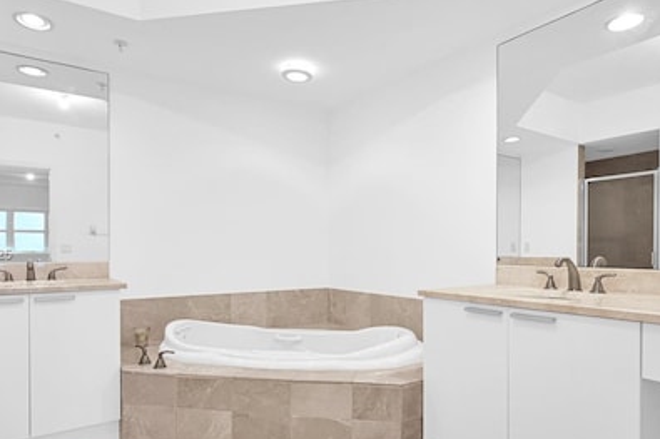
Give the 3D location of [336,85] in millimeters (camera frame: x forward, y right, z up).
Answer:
(3266, 49, 920)

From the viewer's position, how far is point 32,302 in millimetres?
2182

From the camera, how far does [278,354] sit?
2408mm

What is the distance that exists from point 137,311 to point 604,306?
8.55 feet

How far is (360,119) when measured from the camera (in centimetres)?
346

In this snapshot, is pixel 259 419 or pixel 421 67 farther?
pixel 421 67

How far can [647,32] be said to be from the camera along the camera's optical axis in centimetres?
191

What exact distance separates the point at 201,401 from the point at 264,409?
0.33 metres

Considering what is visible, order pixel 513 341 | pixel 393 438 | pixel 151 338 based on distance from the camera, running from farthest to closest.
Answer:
pixel 151 338, pixel 393 438, pixel 513 341

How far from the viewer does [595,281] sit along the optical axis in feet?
6.43

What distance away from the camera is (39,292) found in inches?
86.5

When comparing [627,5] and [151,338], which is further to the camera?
[151,338]

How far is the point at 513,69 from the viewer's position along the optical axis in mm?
2411

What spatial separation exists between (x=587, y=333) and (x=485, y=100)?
4.82 feet

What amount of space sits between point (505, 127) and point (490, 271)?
764mm

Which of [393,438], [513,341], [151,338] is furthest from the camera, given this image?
[151,338]

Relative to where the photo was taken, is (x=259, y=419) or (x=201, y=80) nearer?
(x=259, y=419)

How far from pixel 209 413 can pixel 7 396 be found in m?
0.93

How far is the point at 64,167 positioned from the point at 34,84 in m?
0.50

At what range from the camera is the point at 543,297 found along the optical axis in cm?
174

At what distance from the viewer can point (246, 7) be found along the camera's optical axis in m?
2.24

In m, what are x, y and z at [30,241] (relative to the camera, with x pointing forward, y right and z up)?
(2.67, -1.75, -0.14)

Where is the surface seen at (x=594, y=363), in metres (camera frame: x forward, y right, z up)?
(1.44, 0.86, -0.47)
